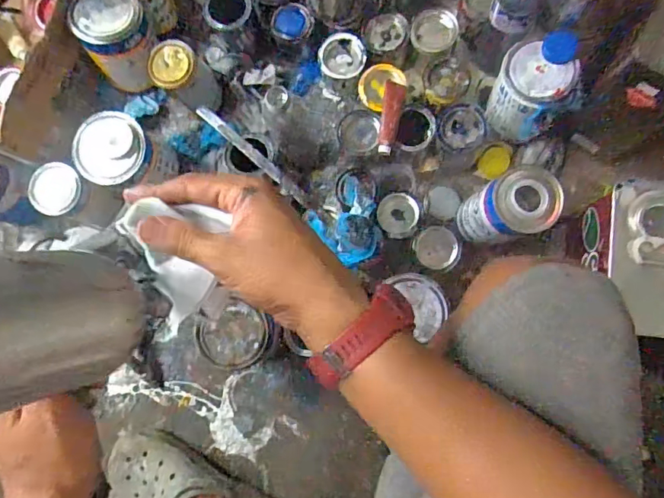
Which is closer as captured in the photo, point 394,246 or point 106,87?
point 394,246

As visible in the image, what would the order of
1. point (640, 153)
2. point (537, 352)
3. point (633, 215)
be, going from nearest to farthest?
point (537, 352) < point (633, 215) < point (640, 153)

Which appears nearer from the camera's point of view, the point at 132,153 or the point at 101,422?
the point at 132,153

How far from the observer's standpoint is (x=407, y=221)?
70.6 cm

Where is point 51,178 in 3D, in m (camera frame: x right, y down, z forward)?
(-0.396, -0.100, 0.715)

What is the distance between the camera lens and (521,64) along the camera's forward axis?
646 millimetres

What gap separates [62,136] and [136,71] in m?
0.152

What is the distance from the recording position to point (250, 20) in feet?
2.479

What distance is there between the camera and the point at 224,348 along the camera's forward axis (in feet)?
2.158

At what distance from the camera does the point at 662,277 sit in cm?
49.4

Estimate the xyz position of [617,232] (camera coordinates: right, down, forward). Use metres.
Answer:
(0.303, -0.017, 0.498)

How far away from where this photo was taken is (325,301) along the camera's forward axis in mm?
296

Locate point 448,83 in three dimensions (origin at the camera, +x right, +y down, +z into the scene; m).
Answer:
(0.179, -0.252, 0.729)

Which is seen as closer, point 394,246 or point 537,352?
point 537,352

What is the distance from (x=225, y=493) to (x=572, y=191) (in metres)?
0.683

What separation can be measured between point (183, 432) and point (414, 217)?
489 mm

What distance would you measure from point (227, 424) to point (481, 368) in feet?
1.811

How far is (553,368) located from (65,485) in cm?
32.4

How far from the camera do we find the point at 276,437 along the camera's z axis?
0.762 metres

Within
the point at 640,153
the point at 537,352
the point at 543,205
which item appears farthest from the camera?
the point at 640,153

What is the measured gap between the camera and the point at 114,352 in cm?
25.5

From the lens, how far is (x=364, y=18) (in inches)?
28.98

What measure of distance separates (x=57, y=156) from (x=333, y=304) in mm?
671
